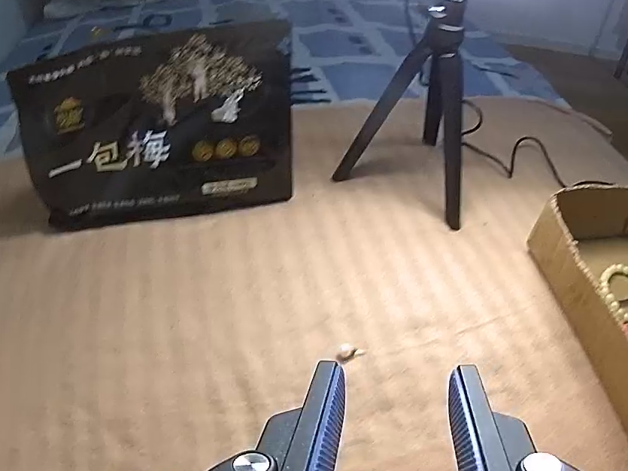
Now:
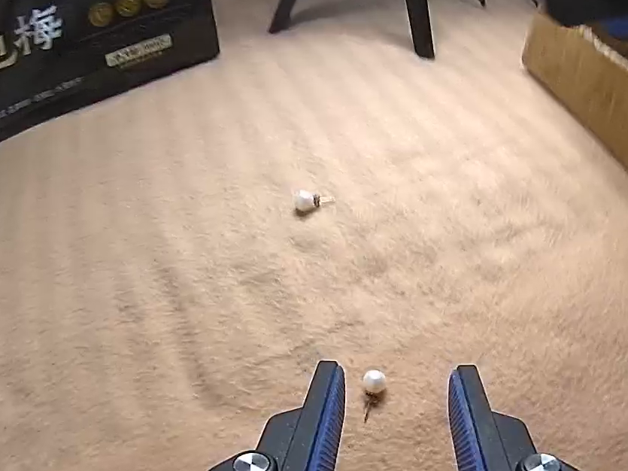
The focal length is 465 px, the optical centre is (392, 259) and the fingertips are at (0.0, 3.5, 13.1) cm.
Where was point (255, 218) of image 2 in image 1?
[309, 356]
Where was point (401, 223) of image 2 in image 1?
[408, 377]
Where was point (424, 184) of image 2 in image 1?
[429, 349]
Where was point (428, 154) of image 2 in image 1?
[436, 325]
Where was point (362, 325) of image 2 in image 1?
[370, 443]
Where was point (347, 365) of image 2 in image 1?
[357, 467]
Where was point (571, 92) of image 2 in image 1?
[556, 282]
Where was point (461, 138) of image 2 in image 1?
[463, 313]
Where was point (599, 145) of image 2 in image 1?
[569, 327]
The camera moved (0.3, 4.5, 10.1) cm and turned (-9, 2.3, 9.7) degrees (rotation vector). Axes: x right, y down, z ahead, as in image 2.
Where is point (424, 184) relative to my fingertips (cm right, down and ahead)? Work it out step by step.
Match in image 1: (429, 349)
Lens distortion: small
With the camera's turn undone = (429, 349) rotated by (9, -2.3, -9.7) degrees = (418, 269)
Shift in y = 269 - 184 = 85 px
Pixels from centre = 269 - 259 = 10 px
Depth = (focal length × move down - pixels from centre × move ahead) / shift = (465 × 4.5 - 10 × 10.1) / 85 = (2092.5 - 101) / 85 = 1991.5 / 85 = 23.4 cm
Right of the camera = (x - centre x) × depth / focal length = (424 - 392) × 23.4 / 465 = 1.6 cm
Down from the camera = (y - centre y) × depth / focal length = (184 - 259) × 23.4 / 465 = -3.8 cm
From the fingertips = (right, down, depth) - fingertips = (1.6, -3.8, 23.4) - (0.0, 3.5, 13.1) = (1.6, -7.3, 10.3) cm
Between the fingers? no
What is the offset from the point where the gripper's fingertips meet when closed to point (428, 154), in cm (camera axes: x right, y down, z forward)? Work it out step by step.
Match in image 1: (436, 325)
Lens distortion: small
With the camera's turn undone = (436, 325) rotated by (9, -2.3, -9.7) degrees = (421, 245)
Shift in y = 245 - 154 = 91 px
Pixels from centre = 245 - 259 = -14 px
Depth = (focal length × move down - pixels from centre × move ahead) / shift = (465 × 4.5 - (-14) × 10.1) / 91 = (2092.5 - (-141.4)) / 91 = 2233.9 / 91 = 24.5 cm
Right of the camera = (x - centre x) × depth / focal length = (428 - 392) × 24.5 / 465 = 1.9 cm
Down from the camera = (y - centre y) × depth / focal length = (154 - 259) × 24.5 / 465 = -5.5 cm
From the fingertips = (right, down, depth) - fingertips = (1.9, -5.5, 24.5) - (0.0, 3.5, 13.1) = (1.9, -9.0, 11.4) cm
Between the fingers? no
